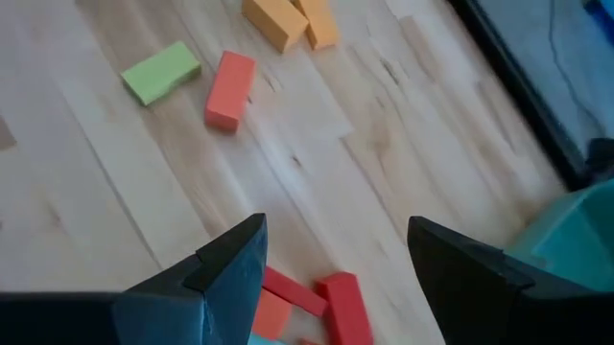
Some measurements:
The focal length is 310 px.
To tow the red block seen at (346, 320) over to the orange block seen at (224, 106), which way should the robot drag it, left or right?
Left.
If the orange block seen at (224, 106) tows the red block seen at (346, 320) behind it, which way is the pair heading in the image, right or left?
Left.
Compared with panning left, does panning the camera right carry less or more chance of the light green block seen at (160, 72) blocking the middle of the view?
Less.
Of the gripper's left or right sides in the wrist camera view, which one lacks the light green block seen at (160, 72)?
Right.
